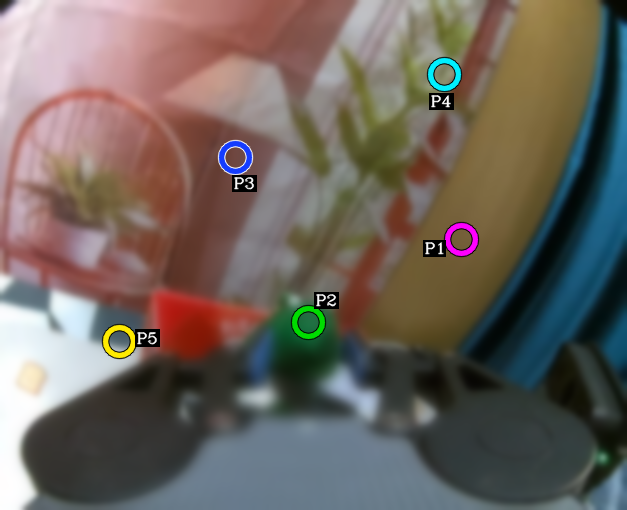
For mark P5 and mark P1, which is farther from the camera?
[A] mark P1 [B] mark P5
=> [A]
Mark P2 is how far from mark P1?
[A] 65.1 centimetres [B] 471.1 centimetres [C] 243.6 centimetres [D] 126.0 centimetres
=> [A]
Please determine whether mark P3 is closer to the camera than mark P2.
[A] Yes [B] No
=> [B]
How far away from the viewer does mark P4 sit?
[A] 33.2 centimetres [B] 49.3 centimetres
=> [B]
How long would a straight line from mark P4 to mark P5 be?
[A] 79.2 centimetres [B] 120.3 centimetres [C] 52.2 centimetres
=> [A]
